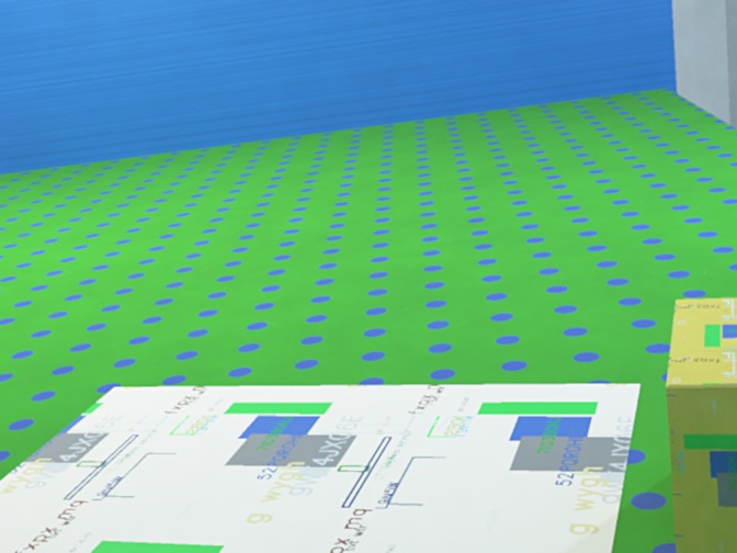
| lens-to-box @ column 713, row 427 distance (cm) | 36 |
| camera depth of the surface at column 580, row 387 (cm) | 54 |
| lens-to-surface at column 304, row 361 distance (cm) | 63 |
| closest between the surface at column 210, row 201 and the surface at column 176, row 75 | surface at column 210, row 201 |
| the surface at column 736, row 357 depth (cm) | 37 |
